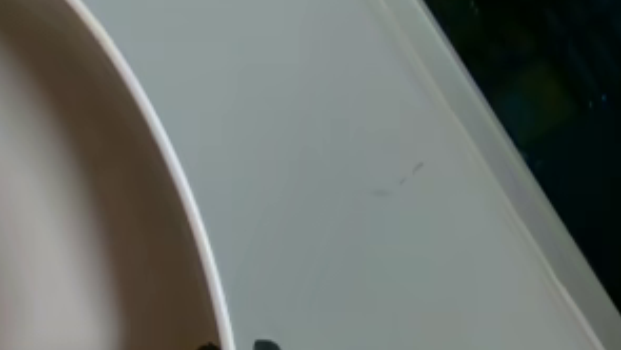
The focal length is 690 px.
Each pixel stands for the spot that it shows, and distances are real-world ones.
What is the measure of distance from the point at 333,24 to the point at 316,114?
5.9 centimetres

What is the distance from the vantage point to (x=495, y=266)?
17.93 inches

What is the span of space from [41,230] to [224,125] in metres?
0.330

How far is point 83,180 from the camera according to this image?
125mm

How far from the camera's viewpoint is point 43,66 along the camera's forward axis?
0.405ft

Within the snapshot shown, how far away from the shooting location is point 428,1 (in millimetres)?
456

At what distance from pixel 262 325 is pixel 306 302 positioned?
0.114 ft

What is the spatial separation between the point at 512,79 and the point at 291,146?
0.150m

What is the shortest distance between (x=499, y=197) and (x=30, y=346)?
1.209 ft

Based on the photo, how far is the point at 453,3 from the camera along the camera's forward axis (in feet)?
1.500

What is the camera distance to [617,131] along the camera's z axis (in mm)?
462

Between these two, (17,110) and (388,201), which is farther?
(388,201)

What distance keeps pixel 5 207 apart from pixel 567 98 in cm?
40.7

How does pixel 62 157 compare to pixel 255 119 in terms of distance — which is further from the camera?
pixel 255 119

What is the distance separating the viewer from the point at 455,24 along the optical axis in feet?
1.502

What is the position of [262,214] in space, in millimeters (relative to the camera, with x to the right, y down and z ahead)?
(-34, 26, 459)

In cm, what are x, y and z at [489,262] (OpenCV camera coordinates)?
(11.2, 5.5, 45.5)

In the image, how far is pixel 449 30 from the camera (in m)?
0.457

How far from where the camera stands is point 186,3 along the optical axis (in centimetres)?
44.6

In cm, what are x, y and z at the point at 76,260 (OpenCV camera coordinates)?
(-4.4, 1.6, 12.6)

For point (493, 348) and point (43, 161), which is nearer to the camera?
point (43, 161)
